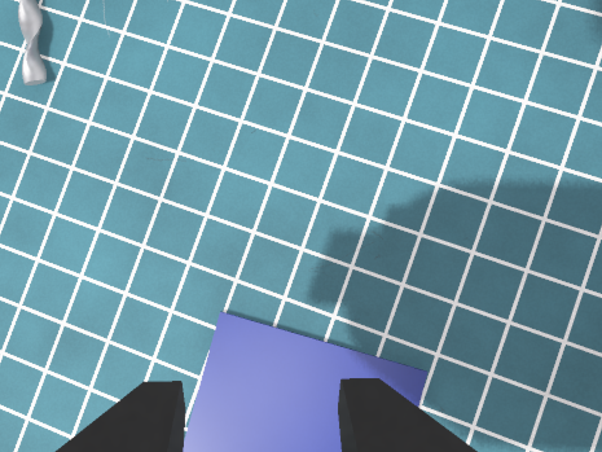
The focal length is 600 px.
dist the spot at column 405, row 128 to the tile @ column 275, row 438 (centimeters) = 11.4
dist the spot at column 285, row 121 to the spot at column 8, row 396 (centimeters) = 14.1
dist the spot at column 418, row 211 to the spot at column 290, row 380 (centimeters) = 7.2
dist the spot at column 158, row 373 to the spot at column 357, row 325 (centimeters) = 7.1
